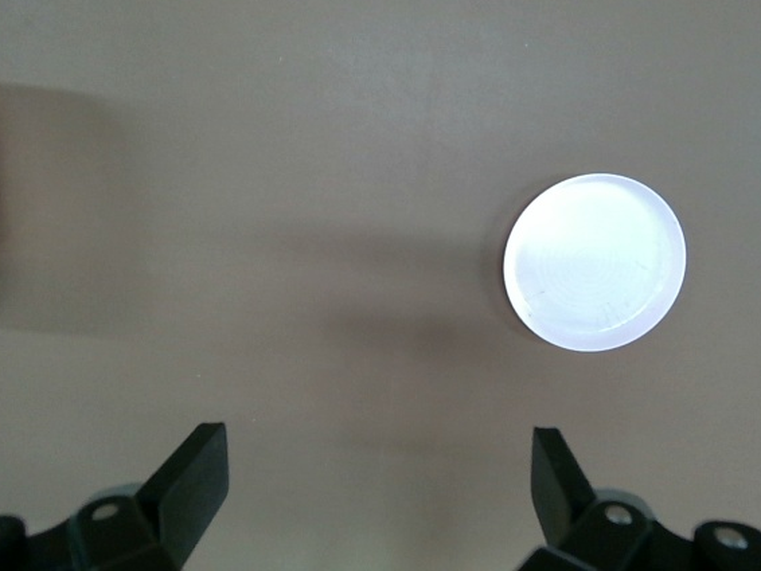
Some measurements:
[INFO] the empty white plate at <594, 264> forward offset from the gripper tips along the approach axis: 0.38 meters
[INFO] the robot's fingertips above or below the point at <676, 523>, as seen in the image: above
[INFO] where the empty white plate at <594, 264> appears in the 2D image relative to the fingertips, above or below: above
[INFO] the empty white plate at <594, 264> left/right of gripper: right
